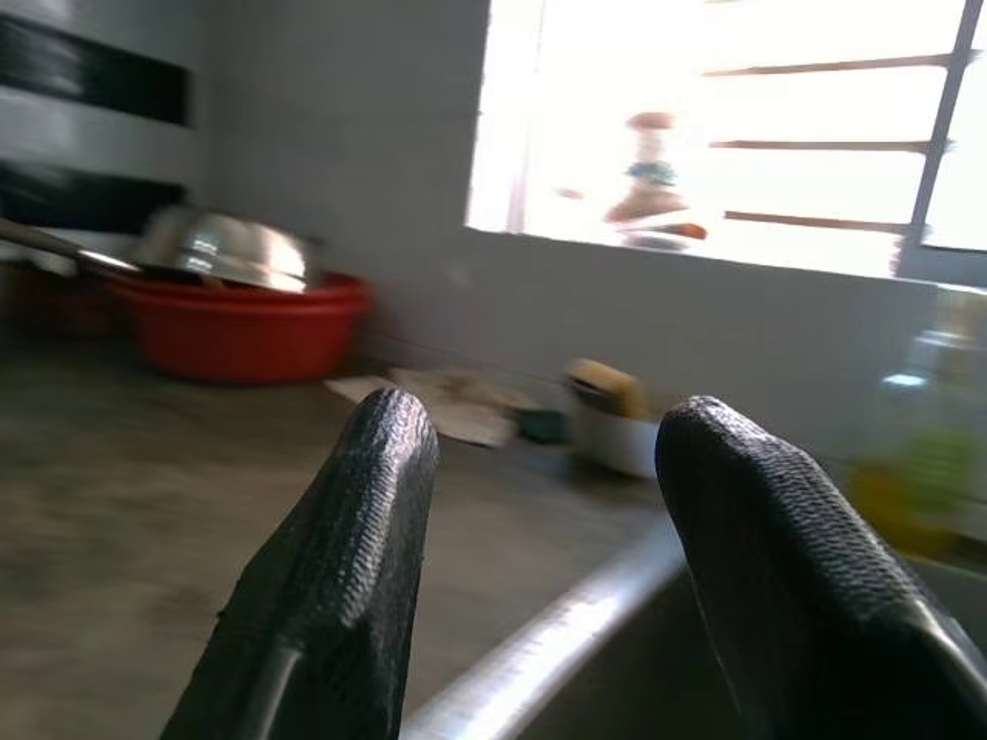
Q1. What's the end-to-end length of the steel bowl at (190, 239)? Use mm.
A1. 197mm.

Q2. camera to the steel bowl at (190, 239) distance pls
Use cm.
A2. 69.9cm.

